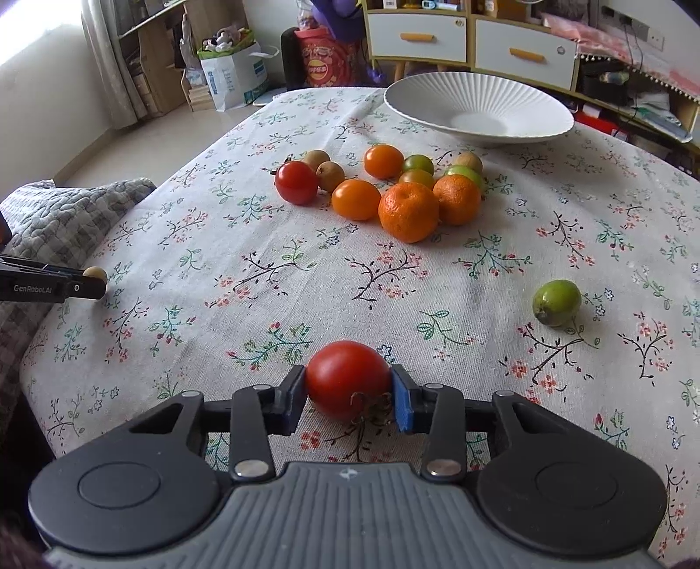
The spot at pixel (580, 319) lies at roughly 16.7cm from the camera.
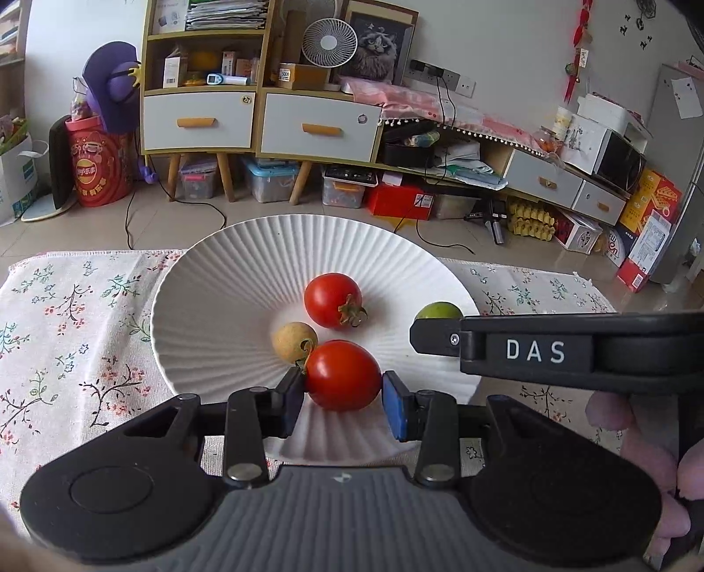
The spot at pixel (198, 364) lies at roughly 15.9cm from the camera.
